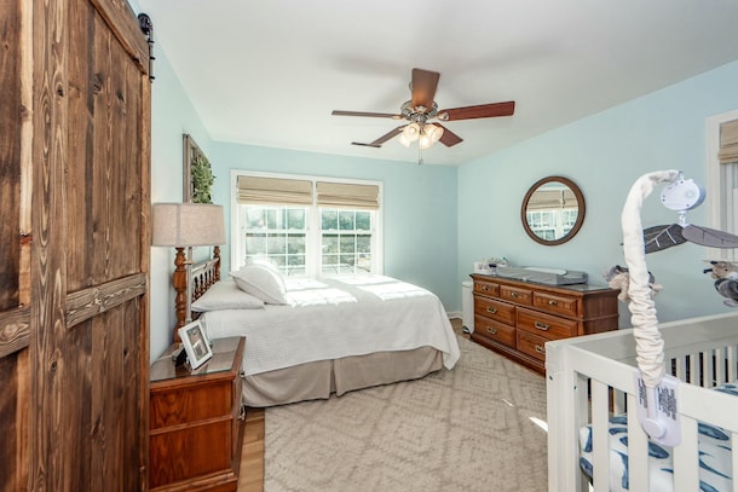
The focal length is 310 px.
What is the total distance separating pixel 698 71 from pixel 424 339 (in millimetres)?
2911

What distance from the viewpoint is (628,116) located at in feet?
9.08

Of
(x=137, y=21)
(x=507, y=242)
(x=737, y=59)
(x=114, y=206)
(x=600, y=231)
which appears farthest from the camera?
(x=507, y=242)

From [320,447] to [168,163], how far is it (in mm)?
2090

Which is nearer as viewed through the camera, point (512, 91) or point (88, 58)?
point (88, 58)

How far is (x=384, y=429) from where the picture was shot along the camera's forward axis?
207 cm

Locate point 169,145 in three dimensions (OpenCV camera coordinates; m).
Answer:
(-1.36, -0.69, 2.17)

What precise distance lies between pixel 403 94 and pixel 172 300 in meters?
2.38

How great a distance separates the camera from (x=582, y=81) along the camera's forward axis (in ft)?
7.95

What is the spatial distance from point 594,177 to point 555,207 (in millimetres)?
487

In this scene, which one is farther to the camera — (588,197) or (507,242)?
(507,242)

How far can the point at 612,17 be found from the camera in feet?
5.64

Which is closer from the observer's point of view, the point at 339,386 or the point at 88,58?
the point at 88,58

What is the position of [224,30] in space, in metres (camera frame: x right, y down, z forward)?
(-0.86, -1.28, 1.89)

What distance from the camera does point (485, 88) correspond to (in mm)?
2531

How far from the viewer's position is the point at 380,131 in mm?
3474

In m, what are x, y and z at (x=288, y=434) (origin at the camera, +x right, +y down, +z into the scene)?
(-0.52, 1.24, 2.03)

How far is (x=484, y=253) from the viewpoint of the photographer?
4.57 metres

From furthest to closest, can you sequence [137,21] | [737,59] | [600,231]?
1. [600,231]
2. [737,59]
3. [137,21]

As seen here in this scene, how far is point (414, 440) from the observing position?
6.41 ft

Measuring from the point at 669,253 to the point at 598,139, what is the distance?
1.24 m

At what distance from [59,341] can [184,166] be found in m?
2.09

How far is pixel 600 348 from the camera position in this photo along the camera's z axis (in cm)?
121
